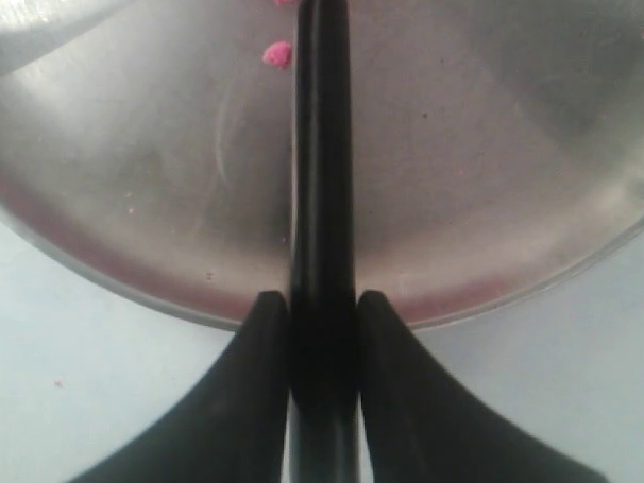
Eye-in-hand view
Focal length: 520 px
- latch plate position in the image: no latch plate visible
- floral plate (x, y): not visible
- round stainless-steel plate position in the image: 136,150
